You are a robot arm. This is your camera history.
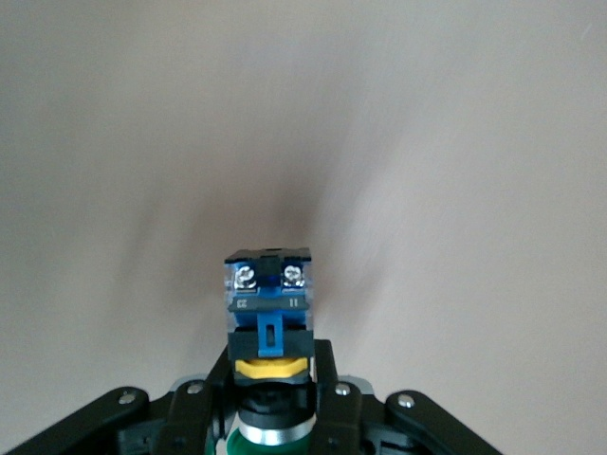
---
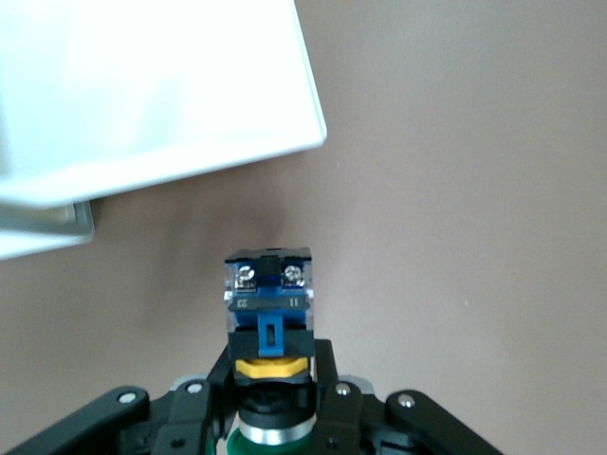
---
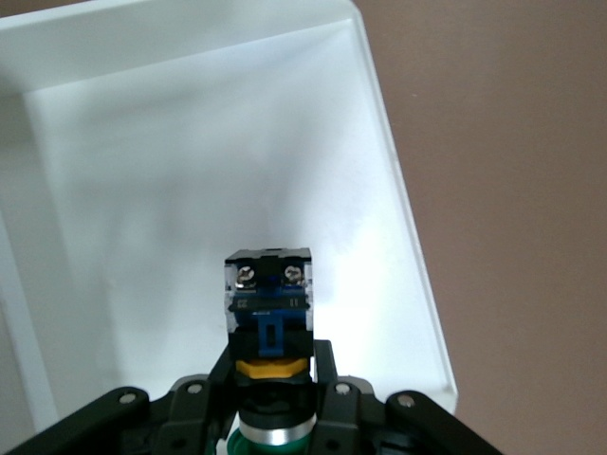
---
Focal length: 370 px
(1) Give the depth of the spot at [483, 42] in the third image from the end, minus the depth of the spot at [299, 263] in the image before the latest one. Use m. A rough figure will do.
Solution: 0.08 m.
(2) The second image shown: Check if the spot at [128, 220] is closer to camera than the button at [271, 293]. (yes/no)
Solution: No.
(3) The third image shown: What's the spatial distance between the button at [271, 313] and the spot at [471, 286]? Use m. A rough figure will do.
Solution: 0.24 m.
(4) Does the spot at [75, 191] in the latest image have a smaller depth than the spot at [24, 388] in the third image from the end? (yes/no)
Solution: No.
